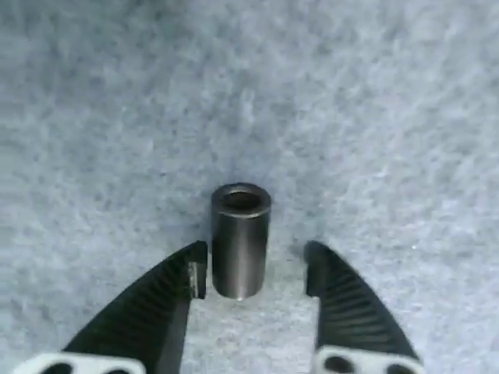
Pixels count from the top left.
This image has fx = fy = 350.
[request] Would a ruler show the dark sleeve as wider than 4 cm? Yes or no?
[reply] no
